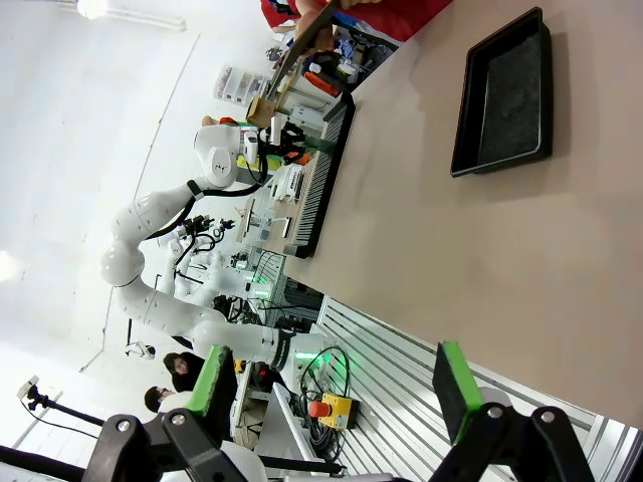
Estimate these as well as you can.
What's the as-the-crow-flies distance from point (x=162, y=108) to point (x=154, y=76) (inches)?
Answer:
21.7
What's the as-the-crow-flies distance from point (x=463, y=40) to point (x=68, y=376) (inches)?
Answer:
203.1
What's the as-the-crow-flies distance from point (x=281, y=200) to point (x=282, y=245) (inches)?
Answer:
18.5
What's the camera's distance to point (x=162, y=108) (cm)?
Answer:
471.4
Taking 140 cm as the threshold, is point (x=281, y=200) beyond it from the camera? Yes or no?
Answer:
yes
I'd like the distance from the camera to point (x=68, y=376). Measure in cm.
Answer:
367.5
